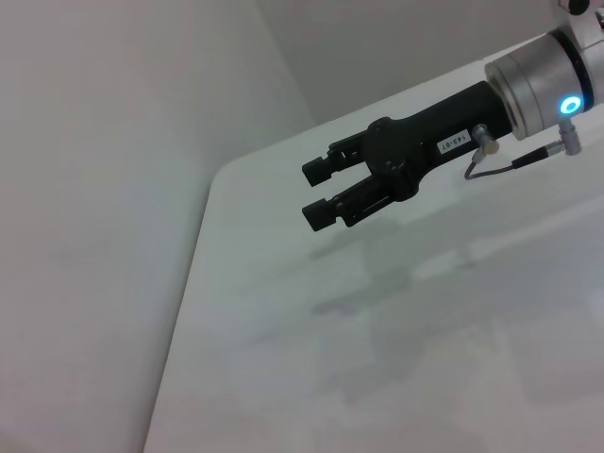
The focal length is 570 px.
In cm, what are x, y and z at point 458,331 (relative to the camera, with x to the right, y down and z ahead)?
(8.6, 5.4, 30.4)

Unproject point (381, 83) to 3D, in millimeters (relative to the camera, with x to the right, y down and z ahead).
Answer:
(112, -187, 741)

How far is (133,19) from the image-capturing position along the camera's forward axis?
1.559 ft

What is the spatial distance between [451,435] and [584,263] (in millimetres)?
114

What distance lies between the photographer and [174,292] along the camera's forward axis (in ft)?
1.41

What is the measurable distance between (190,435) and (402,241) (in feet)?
0.57

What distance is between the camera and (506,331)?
0.29m

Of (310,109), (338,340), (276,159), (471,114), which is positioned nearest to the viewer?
(471,114)

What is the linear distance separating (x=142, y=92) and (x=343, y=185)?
0.18m

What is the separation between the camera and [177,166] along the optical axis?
48.2cm

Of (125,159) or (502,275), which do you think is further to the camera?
(125,159)

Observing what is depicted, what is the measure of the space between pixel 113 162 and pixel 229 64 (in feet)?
0.92

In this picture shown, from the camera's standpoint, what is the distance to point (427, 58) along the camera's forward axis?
0.71 metres

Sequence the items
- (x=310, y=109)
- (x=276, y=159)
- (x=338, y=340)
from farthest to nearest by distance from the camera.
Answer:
1. (x=310, y=109)
2. (x=276, y=159)
3. (x=338, y=340)

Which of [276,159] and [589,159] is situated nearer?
[589,159]

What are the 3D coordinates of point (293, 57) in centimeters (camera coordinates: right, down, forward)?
(-0.1, -21.7, 72.6)

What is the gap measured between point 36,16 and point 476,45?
1.675 feet

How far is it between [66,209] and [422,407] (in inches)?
9.07

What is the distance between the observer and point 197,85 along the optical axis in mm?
554

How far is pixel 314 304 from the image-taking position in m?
0.36

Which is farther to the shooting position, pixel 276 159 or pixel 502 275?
pixel 276 159

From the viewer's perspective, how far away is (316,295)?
36.7 cm

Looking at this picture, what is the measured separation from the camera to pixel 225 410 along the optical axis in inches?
13.27
